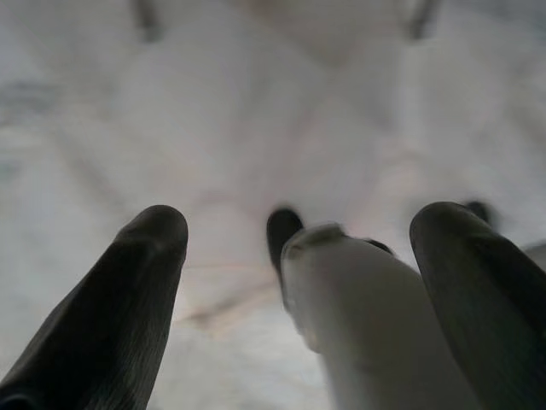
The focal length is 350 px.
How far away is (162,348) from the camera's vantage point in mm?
82

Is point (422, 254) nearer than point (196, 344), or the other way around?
point (422, 254)

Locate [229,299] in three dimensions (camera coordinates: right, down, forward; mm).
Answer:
(-80, 164, 581)

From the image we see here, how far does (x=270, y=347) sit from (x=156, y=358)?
1.805ft

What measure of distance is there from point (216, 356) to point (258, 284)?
14.4cm

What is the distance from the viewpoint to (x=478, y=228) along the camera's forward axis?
82mm

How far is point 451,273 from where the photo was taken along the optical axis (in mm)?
81

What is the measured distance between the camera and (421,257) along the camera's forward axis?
0.10m

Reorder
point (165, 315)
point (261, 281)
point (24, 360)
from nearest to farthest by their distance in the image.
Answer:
point (24, 360), point (165, 315), point (261, 281)

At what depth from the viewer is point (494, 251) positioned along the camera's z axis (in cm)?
7.3

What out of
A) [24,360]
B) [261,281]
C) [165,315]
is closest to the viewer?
[24,360]

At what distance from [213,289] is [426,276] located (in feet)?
1.72

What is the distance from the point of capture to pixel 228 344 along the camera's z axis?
0.58 meters

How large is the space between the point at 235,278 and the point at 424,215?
1.668 feet

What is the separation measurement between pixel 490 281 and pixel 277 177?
0.52 meters

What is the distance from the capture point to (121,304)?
0.06 meters

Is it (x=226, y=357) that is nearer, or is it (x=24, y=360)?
(x=24, y=360)

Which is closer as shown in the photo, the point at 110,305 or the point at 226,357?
the point at 110,305

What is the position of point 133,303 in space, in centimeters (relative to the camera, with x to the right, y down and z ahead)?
(-2.7, 1.9, 6.4)

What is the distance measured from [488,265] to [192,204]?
0.55m

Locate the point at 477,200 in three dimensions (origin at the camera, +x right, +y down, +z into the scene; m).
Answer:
(0.345, -0.003, 0.590)

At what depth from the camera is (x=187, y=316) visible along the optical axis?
584 millimetres

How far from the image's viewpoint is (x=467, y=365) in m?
0.08
